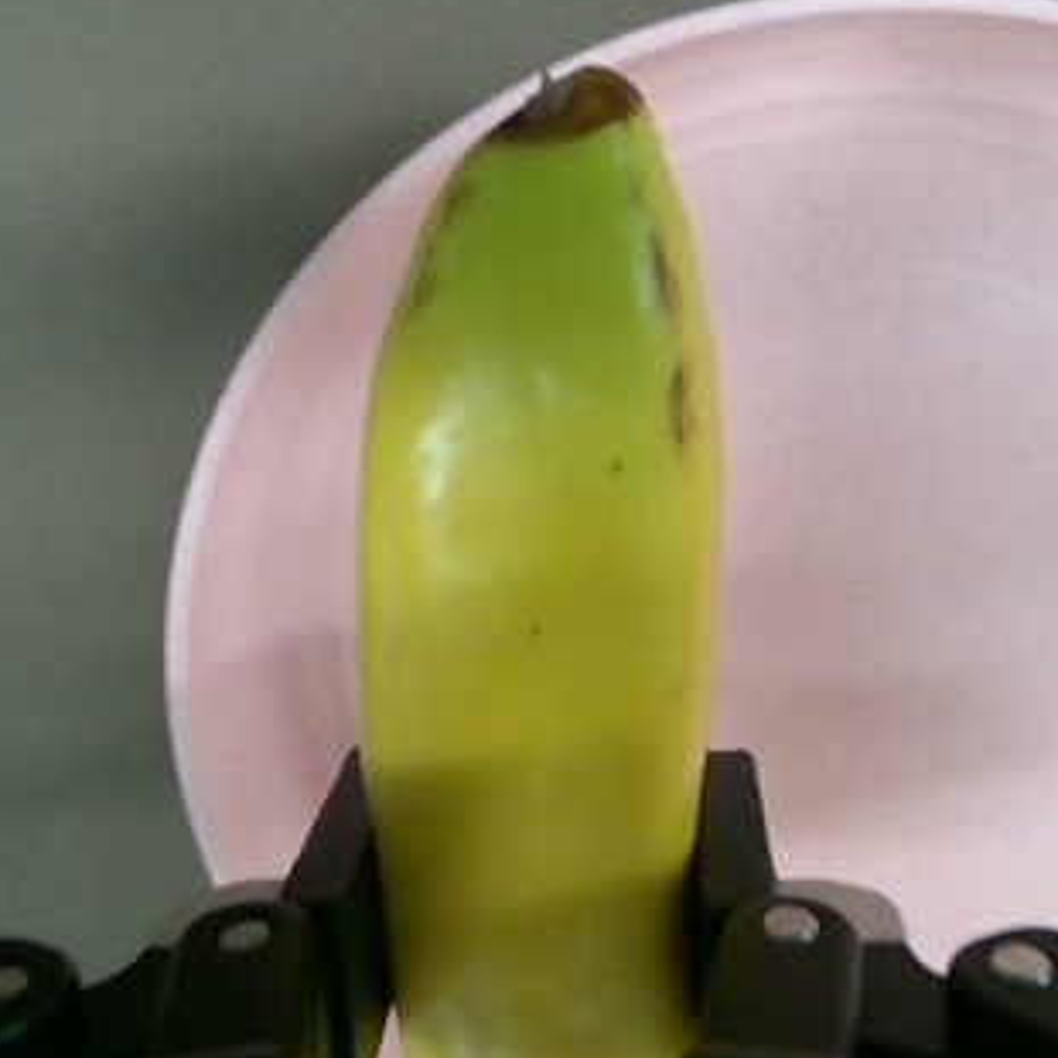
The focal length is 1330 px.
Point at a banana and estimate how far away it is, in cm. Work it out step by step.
Position in the image: (540, 435)
Edge pixels: (360, 610), (715, 610)
Span in the image = 715 - 360 = 355 px
Physical span: about 3.4 cm
Distance from the camera = focal length * physical span / span in the image = 1330 * 3.4 / 355 = 12.7 cm
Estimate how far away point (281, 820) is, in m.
0.202
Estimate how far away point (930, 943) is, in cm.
21.3
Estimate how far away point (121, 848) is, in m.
0.227
